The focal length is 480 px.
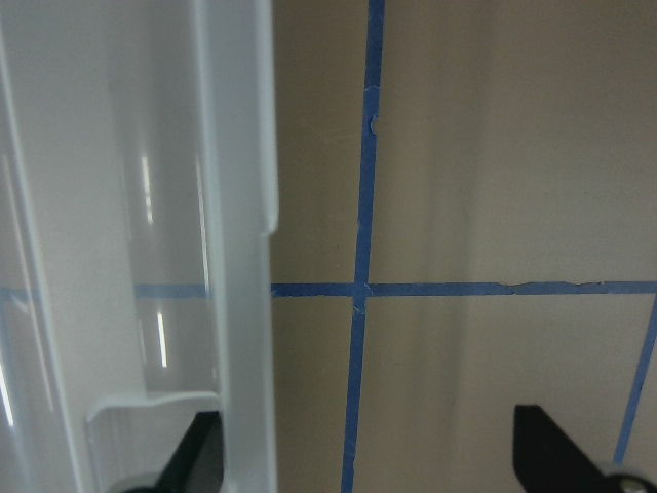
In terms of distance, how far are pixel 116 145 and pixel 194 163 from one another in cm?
4.7

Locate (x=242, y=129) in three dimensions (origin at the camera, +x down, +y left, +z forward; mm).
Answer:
(-73, 55, 298)

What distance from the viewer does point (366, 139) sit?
30.9 centimetres

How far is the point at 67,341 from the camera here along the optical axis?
326mm

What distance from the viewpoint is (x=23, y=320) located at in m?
0.318

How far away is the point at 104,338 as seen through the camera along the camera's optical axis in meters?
0.329

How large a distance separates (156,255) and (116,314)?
5.2 cm

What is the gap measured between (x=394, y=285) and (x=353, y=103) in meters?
0.129

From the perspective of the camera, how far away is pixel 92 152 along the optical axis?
291 millimetres

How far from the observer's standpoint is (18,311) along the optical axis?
0.316m

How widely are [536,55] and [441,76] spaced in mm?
63

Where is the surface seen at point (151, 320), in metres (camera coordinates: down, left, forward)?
(0.051, 0.123, 0.329)

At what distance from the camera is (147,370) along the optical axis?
0.340 m

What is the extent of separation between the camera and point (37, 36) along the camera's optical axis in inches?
10.58

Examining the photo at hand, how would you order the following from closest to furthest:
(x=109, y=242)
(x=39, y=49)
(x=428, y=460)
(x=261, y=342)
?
(x=39, y=49) < (x=109, y=242) < (x=261, y=342) < (x=428, y=460)

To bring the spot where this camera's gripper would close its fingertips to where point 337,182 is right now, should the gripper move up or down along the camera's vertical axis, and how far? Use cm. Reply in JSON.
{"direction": "up", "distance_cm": 10.0}

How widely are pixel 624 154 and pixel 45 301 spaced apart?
1.337 feet

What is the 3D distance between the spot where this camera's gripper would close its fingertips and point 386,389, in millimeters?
217

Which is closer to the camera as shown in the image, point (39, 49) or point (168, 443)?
point (39, 49)

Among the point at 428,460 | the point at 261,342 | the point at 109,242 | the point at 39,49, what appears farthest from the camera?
the point at 428,460

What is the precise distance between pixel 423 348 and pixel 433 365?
0.017 m

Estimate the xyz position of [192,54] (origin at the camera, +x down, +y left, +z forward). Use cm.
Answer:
(-11.3, 8.2, 28.2)

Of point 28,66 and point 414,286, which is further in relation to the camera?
point 414,286

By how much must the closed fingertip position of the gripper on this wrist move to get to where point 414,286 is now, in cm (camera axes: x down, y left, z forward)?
(-2.9, -4.9, 18.5)

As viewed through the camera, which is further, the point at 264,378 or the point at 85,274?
the point at 264,378

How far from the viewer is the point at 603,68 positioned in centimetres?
31.2

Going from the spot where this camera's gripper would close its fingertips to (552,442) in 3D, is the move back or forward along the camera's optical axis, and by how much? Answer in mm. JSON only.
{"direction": "back", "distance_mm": 39}
